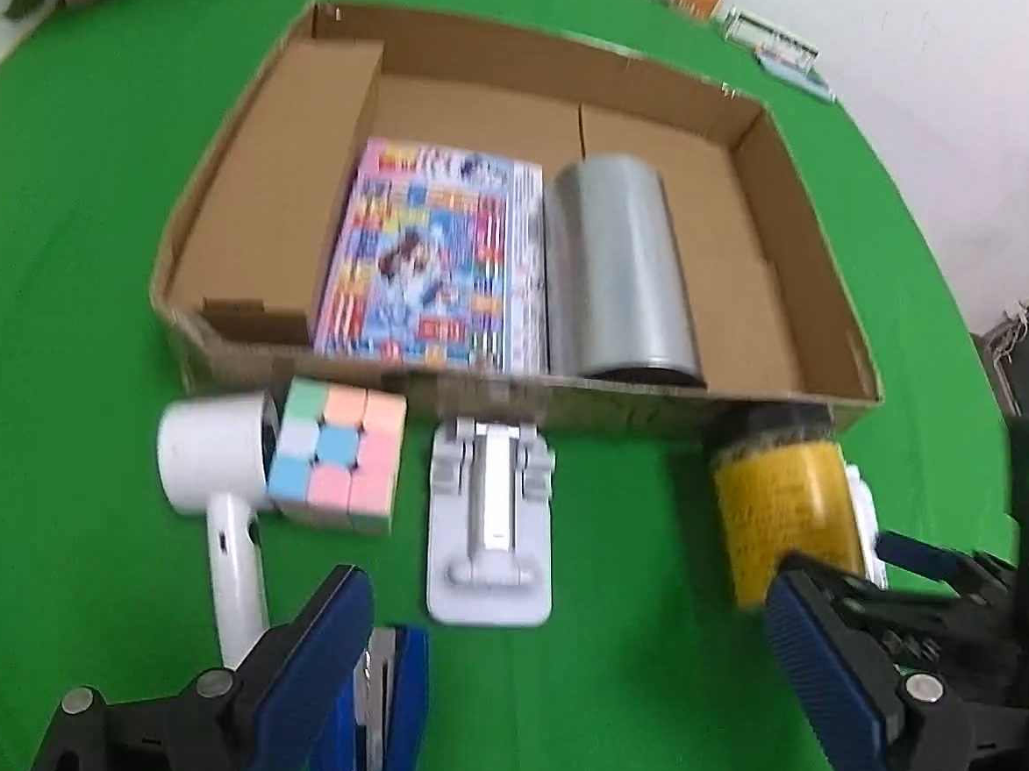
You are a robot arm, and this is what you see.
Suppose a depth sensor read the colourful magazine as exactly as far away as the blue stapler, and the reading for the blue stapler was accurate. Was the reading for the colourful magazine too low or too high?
too low

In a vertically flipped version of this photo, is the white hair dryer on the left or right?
left

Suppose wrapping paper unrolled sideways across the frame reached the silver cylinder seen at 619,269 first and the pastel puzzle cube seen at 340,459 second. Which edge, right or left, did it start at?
right

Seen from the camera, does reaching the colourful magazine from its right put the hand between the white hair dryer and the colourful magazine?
no

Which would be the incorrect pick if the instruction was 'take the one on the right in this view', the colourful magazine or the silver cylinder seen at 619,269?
the colourful magazine

